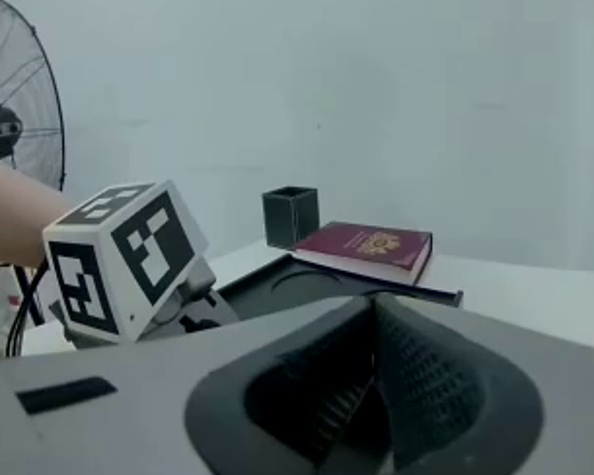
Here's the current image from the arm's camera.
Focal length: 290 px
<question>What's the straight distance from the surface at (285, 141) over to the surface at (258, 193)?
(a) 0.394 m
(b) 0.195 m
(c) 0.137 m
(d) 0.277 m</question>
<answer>b</answer>
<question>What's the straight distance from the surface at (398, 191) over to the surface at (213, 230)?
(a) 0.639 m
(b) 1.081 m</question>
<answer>a</answer>
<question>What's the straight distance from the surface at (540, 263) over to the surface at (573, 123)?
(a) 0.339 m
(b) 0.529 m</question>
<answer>b</answer>
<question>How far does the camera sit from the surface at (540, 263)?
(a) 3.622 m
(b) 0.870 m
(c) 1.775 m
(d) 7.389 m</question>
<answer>b</answer>
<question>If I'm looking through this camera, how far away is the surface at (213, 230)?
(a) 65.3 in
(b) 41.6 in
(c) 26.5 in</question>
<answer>b</answer>
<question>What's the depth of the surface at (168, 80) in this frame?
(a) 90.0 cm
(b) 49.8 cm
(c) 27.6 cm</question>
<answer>a</answer>
